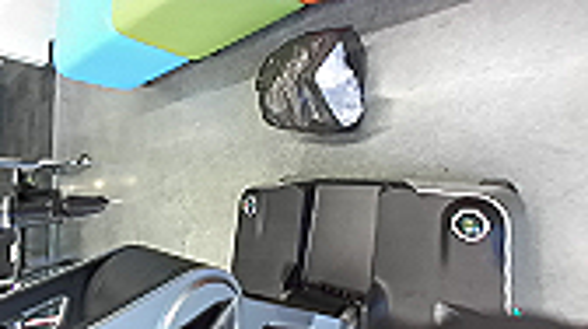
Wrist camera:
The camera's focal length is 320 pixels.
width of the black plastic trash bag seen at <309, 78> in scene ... 32.0 cm
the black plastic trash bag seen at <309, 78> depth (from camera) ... 86.9 cm
